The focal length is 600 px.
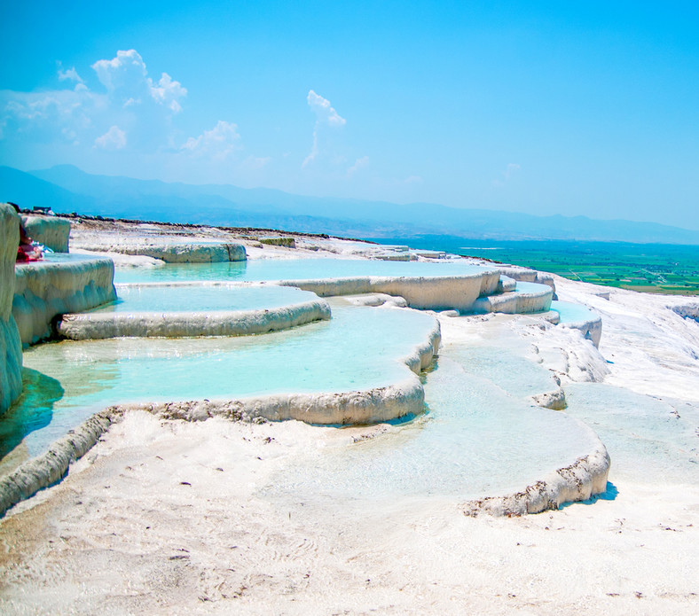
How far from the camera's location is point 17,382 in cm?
350

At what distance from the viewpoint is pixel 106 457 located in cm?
302

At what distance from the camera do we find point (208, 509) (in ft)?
8.56

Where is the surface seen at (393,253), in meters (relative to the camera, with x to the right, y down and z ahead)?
(1.00, -1.26, 13.82)

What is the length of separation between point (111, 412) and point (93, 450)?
36 cm

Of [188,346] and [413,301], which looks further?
[413,301]

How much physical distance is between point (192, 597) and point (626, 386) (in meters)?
6.26

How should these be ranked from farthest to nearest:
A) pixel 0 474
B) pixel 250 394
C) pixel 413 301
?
1. pixel 413 301
2. pixel 250 394
3. pixel 0 474

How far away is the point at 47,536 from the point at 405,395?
2.36m

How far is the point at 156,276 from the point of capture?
8.46m

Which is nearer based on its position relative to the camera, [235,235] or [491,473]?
[491,473]

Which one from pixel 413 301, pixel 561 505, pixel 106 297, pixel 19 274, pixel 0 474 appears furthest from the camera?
pixel 413 301

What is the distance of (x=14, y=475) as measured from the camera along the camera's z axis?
8.14 ft

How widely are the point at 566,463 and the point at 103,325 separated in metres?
3.92

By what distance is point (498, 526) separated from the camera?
2664 millimetres

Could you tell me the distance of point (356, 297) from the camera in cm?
808

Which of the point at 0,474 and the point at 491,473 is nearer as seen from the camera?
the point at 0,474

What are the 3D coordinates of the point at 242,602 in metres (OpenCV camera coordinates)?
(-0.36, 0.98, 2.01)

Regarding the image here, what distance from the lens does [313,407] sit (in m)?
3.76

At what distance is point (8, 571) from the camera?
2.05 meters

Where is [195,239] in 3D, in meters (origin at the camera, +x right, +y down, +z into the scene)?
(-3.04, -1.35, 11.95)

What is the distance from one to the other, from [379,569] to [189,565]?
69cm

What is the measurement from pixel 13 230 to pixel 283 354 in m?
2.20
